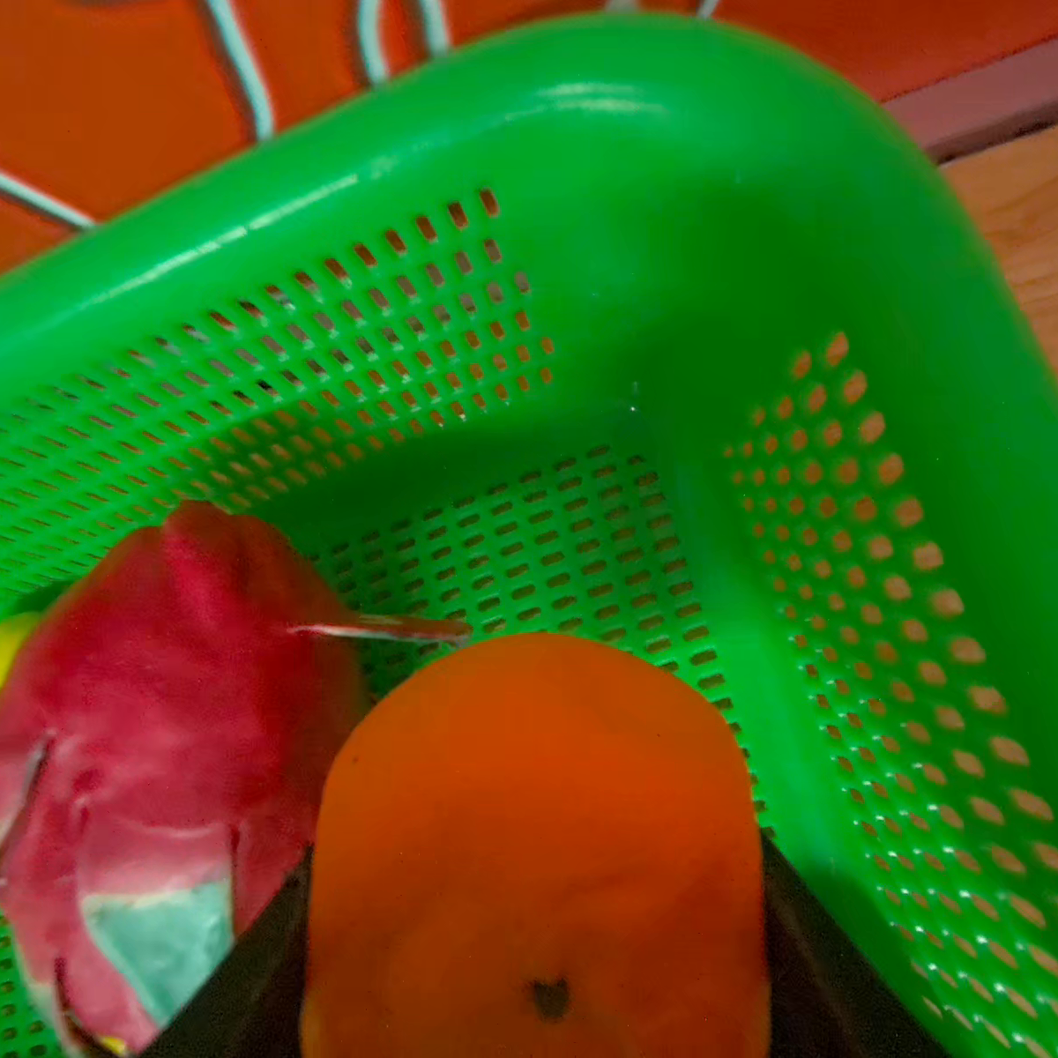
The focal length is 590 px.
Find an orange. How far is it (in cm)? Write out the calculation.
Pixel: (540, 825)
Opposite edges: (316, 845), (761, 845)
Size in the image = 761 - 316 = 445 px
Physical size: about 5.9 cm
Depth = focal length * physical size / size in the image = 590 * 5.9 / 445 = 7.8 cm
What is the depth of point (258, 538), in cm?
14.5
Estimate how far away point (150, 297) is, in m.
0.127
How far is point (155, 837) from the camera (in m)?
0.113
